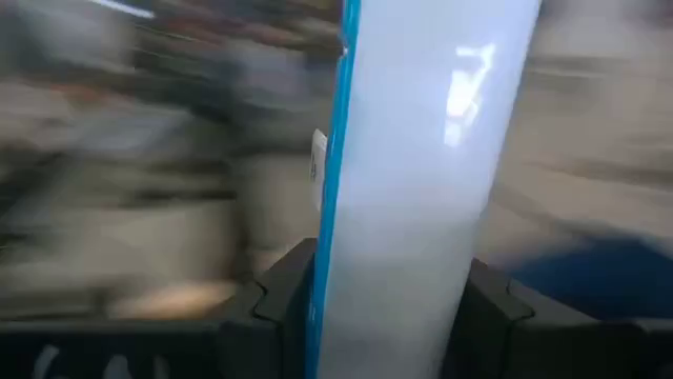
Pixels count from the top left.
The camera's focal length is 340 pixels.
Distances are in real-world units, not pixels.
Question: From point (269, 302), how far is point (539, 363)? Use a full sentence.
Answer: The real-world distance between point (269, 302) and point (539, 363) is approximately 5 cm.

Question: In three-dimensional space, how far apart are point (376, 184) and point (379, 241)? Use a full sentence.
Answer: The real-world distance between point (376, 184) and point (379, 241) is approximately 1 cm.

Question: Compute the depth of point (379, 241) in camera coordinates. Use a full sentence.
Answer: The estimated depth of point (379, 241) from the camera is 7 cm.

Question: Where along the depth axis is point (433, 281), counting from the camera? Tell me briefly.
Answer: Point (433, 281) lies at roughly 7 cm from the camera.

Question: How far away does point (353, 247) sit from the point where this was shot? Tell me briefly.
Answer: Looking through the camera, point (353, 247) is about 7 cm away.

Question: Please estimate how far point (404, 239) lies from point (433, 281). Use a full sentence.
Answer: A string stretched from point (404, 239) to point (433, 281) would measure 1 cm.

Question: Given 10 cm, is point (404, 239) nearer the camera than that? Yes or no?
Answer: yes

Question: Say the depth of point (539, 363). Tell me briefly.
Answer: The z-distance from the camera to point (539, 363) is 5 cm.

